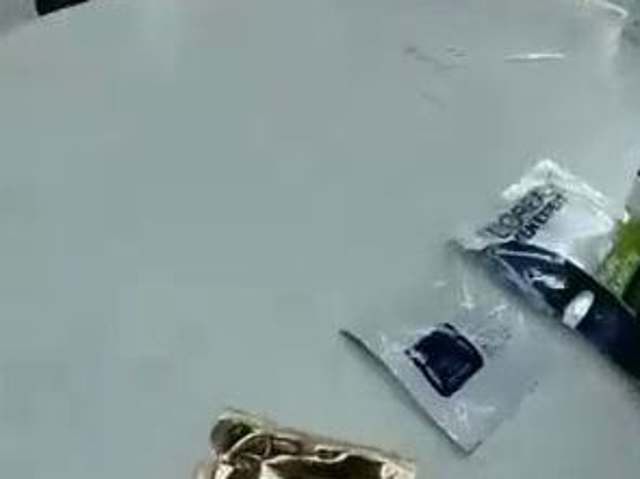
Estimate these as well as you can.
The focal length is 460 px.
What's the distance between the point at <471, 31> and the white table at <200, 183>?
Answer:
425 mm
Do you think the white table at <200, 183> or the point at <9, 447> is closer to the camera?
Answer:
the point at <9, 447>
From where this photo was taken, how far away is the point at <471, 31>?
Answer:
490 mm
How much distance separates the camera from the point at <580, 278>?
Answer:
183 mm
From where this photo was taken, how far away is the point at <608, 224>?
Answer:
217 mm
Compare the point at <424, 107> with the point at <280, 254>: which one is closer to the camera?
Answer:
the point at <280, 254>
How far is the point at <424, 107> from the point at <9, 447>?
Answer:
304 mm
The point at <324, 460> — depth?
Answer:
125 mm
